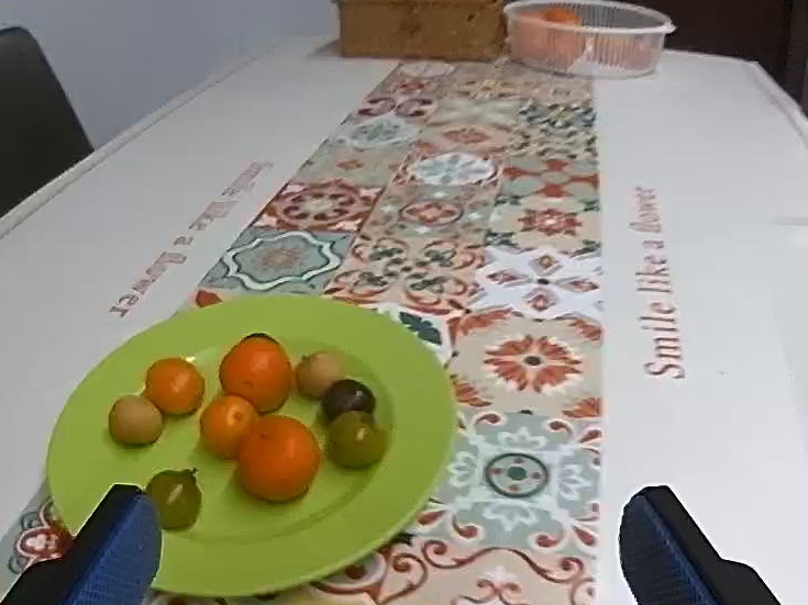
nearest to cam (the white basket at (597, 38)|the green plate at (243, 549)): The green plate
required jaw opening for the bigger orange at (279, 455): 0.04 m
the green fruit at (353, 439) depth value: 0.32 m
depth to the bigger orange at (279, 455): 0.31 m
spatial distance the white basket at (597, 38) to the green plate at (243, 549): 0.86 m
